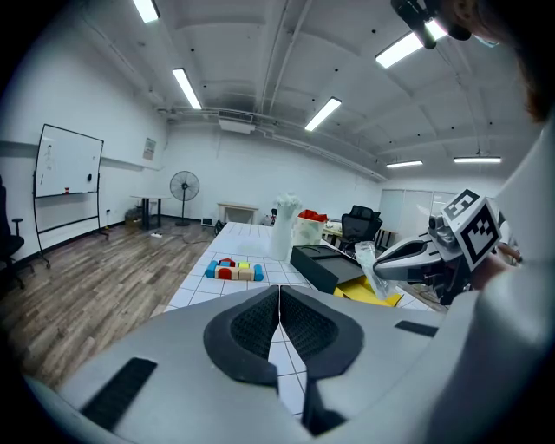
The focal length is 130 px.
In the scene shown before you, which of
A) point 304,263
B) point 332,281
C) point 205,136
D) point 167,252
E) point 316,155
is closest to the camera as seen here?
point 332,281

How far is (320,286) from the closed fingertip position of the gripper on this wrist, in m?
0.34

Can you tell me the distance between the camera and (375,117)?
2447mm

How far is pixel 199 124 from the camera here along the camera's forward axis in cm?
311.1

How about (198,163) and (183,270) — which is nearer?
(183,270)

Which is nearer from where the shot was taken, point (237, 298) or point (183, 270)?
point (237, 298)

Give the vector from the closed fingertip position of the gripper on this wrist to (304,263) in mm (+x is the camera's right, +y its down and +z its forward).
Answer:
(90, 102, 360)

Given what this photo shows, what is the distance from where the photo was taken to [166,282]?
3.589 feet

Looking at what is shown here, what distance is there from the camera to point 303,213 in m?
0.81

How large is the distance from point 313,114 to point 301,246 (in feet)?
12.87

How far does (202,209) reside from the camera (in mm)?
3499

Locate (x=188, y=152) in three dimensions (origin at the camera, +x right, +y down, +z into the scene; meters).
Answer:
(-2.665, -2.063, 3.177)

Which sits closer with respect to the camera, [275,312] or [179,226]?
[275,312]

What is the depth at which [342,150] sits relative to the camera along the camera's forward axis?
3.86 metres

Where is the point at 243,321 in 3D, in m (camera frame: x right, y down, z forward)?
(-0.020, 0.056, 0.062)

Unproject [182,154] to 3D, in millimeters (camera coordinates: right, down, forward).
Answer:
(-2855, -1993, 3144)

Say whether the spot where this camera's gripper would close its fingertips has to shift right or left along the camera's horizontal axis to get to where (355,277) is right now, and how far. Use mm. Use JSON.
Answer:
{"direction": "right", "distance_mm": 243}

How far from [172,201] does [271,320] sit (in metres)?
4.49

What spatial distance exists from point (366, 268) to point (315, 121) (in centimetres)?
315.5

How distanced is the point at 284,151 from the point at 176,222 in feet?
12.35

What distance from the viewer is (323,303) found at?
71mm

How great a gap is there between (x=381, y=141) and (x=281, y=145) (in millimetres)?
3423

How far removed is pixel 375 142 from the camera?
11.507 ft

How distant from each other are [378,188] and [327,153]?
2.97 metres

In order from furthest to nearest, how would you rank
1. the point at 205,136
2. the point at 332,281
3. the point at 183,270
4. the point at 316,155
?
the point at 316,155 → the point at 205,136 → the point at 183,270 → the point at 332,281

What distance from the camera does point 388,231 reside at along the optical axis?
12.270 feet

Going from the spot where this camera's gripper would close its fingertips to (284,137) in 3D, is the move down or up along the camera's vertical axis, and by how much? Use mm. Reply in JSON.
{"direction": "up", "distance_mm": 2423}
